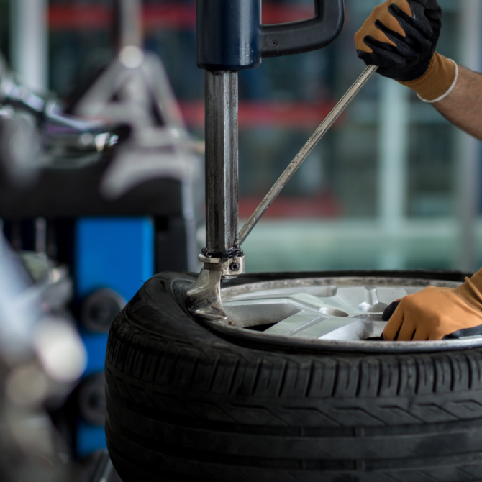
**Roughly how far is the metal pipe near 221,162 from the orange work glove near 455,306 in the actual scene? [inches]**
Close to 13.3 in.

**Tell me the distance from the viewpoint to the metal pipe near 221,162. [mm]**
It's about 1389 mm away.

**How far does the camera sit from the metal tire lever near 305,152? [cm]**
Around 153.3 cm.

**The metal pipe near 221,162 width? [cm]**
Best guess: 3.7 cm.

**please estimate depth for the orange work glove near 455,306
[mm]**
The depth is 1453 mm.

